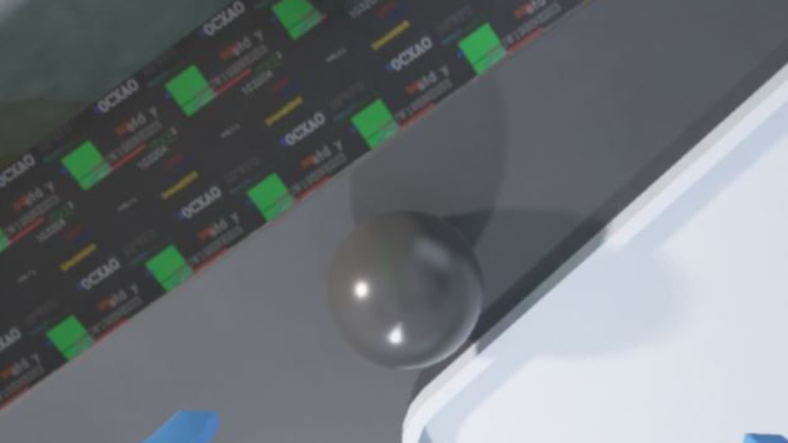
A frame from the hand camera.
How far would my fingertips travel in a straight line to get to the tray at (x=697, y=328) in millimetres? Tell me briefly. -> Looks like 219 millimetres.
How far in the gripper's pointing direction does the surface at (x=626, y=352) lie beyond the fingertips in millimetres? Tell me briefly. -> Looks like 173 millimetres.
Work out how far left or right the surface at (x=626, y=352) is from the claw. Answer in millimetres. Tell me briefly. -> Roughly 83 millimetres right.
Does the end effector need a leftward or rightward shift to align with the surface at (x=563, y=219)? Tell me briefly. -> Looks like right.
How far ahead of the fingertips is the surface at (x=315, y=323), measured along the gripper's pointing direction in millimetres? Tell me briefly. -> Still 171 millimetres.
